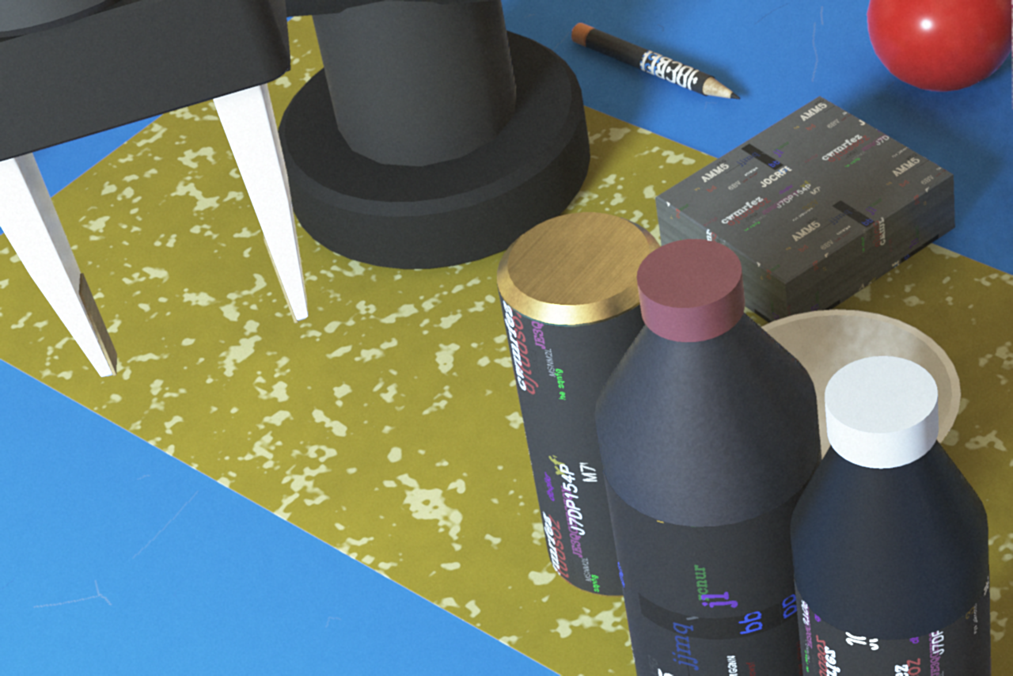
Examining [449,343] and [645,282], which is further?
[449,343]

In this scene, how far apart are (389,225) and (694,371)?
11.45 inches

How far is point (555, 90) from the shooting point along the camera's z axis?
1.021m

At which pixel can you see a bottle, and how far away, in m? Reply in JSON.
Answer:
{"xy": [706, 472], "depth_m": 0.724}

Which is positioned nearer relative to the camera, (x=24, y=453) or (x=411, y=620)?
(x=411, y=620)

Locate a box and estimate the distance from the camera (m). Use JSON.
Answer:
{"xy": [813, 209], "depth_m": 0.954}

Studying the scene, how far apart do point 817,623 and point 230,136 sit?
224mm

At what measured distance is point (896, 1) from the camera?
101.3cm

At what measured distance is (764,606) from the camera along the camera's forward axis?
0.762 meters

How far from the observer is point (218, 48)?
0.583m

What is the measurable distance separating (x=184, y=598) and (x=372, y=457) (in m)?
0.090

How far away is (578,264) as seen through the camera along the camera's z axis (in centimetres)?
78.5

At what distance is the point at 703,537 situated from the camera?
0.739 meters

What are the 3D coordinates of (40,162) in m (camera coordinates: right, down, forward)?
(-0.204, -0.077, 1.096)

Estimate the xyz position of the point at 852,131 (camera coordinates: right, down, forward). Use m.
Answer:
(0.136, -0.081, 0.985)

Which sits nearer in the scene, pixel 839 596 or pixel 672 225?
pixel 839 596

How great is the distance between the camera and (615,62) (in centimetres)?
109.1

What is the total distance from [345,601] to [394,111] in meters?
0.209

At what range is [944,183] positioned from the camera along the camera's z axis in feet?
3.142
